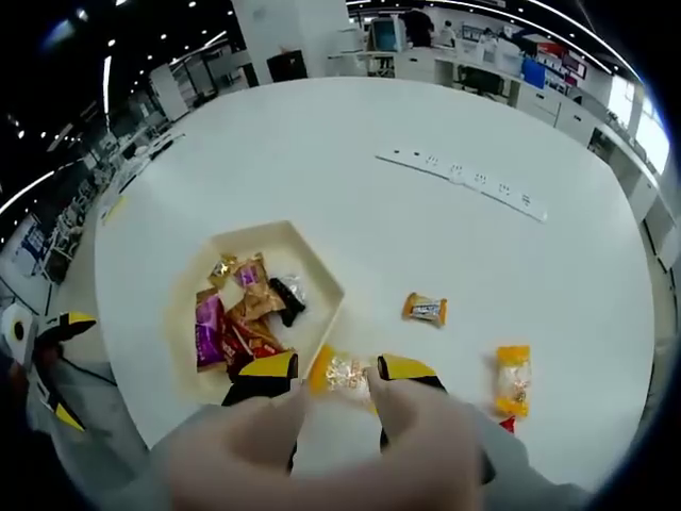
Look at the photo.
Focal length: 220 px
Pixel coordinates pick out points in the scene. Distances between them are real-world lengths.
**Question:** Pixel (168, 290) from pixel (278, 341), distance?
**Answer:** about 20.3 cm

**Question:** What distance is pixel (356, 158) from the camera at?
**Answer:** about 35.8 cm

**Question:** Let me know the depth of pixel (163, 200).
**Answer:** about 40.7 cm

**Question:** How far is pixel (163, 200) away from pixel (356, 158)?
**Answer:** about 45.7 cm

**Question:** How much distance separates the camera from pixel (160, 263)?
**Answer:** about 28.8 cm

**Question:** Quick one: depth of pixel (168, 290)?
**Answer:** about 25.5 cm

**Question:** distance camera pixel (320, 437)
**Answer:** about 14.9 cm

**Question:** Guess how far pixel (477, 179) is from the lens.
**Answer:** about 29.8 cm

